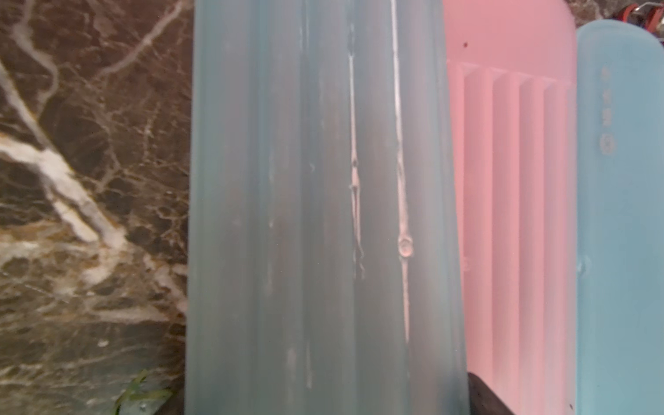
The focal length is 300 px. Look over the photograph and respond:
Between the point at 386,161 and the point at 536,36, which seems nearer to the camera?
the point at 386,161

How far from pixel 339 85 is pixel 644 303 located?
0.606 ft

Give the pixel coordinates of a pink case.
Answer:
[509, 177]

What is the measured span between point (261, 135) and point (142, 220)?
0.052m

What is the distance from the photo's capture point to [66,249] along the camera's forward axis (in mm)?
92

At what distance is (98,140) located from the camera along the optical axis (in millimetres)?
95

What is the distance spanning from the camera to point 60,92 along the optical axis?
9.3 centimetres

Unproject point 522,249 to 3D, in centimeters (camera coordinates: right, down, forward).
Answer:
(8.1, 1.7, 12.4)

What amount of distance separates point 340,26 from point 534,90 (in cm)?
9.6

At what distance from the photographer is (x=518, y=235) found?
0.124m

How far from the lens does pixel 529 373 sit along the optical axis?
0.122 m

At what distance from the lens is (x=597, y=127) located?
0.142m

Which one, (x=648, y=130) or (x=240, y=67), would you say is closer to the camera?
(x=240, y=67)

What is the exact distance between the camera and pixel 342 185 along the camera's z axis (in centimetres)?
8.4

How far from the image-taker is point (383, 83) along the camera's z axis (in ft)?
0.285

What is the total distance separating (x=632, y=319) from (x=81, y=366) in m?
0.235

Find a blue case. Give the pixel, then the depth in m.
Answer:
(618, 222), 0.142 m

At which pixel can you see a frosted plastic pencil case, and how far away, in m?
[318,177], 0.084 m

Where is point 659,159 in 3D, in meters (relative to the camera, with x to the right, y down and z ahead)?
(0.168, -0.023, 0.151)

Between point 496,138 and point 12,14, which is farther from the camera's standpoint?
point 496,138
